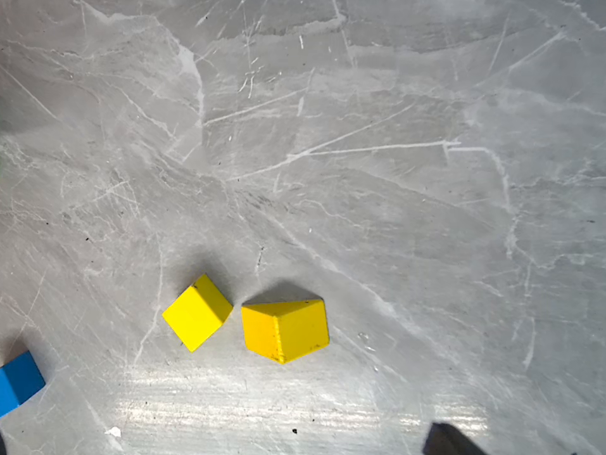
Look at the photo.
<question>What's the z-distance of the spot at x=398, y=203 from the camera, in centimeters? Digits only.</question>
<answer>27.6</answer>
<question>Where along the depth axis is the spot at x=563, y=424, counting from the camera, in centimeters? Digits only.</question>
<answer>28.5</answer>
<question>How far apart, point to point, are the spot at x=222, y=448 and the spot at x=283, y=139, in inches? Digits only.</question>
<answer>8.1</answer>
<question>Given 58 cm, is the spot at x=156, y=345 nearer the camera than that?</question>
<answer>yep</answer>
